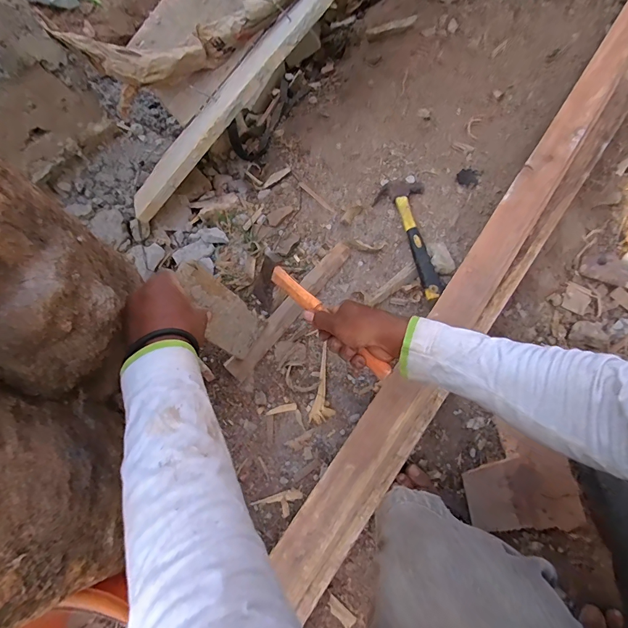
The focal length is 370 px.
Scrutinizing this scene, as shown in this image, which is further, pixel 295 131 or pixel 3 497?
pixel 295 131

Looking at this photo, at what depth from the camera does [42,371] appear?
31.0 centimetres

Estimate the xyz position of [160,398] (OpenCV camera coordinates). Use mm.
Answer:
(-121, 66, 294)

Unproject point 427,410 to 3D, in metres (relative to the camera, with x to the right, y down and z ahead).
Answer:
(0.172, 0.147, 0.567)

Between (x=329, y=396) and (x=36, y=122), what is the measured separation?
0.688 m

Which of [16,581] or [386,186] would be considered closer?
[16,581]

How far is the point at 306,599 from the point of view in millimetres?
515

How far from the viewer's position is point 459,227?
2.365 feet

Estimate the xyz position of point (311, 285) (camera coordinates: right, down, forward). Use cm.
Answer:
(-0.5, -5.1, 68.0)

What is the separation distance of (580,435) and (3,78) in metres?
0.876

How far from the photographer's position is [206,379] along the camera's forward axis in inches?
25.23

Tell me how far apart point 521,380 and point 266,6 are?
29.05 inches

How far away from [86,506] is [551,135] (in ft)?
2.922

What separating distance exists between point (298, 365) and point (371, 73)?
0.736 m

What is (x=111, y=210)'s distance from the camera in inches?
28.38

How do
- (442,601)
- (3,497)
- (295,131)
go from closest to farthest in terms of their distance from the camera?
(442,601) < (3,497) < (295,131)

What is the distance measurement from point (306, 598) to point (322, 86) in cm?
108.4

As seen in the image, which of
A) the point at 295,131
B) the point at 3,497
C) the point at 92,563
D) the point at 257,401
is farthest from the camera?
the point at 295,131

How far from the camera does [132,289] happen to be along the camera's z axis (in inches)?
19.09

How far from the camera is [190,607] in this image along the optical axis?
194 mm

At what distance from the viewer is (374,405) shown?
54.1cm

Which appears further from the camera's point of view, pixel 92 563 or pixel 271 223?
pixel 271 223

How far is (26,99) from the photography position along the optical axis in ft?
1.988
